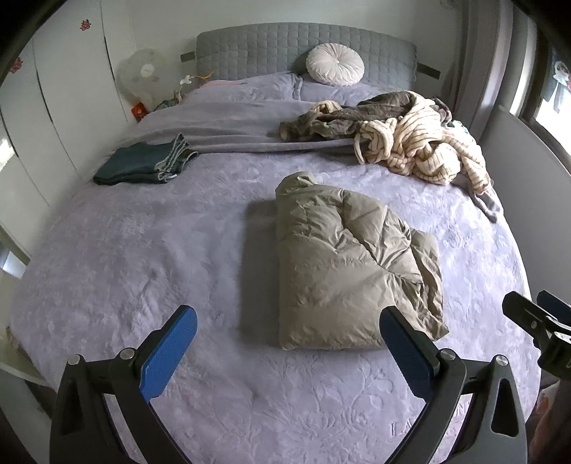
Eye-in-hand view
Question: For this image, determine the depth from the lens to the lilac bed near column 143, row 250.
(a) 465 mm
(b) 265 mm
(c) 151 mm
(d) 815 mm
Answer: a

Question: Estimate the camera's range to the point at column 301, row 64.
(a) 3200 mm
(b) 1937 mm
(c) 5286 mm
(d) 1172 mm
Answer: d

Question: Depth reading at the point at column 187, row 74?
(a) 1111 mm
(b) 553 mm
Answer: a

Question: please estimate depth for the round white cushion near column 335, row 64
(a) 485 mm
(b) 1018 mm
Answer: b

